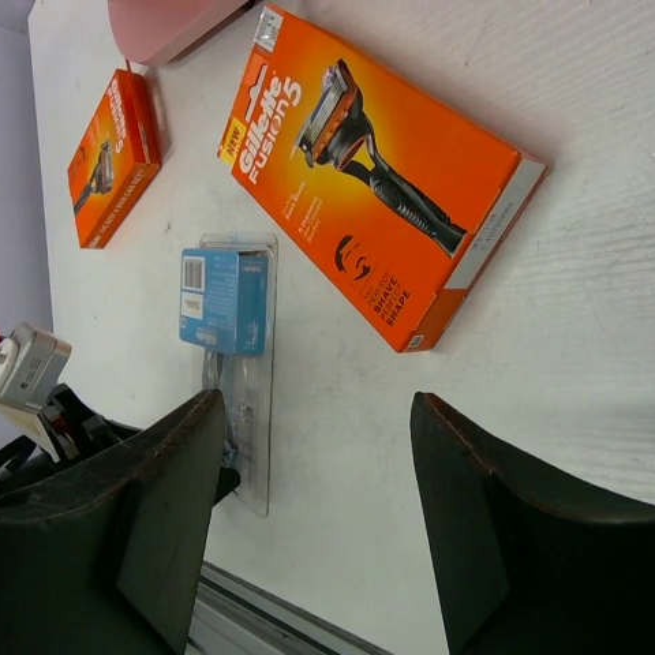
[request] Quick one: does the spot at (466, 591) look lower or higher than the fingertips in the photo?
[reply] lower
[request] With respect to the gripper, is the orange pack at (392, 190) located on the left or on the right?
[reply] right
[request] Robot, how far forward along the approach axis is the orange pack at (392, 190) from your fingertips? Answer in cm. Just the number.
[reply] 12.0
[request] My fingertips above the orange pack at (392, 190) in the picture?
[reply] no
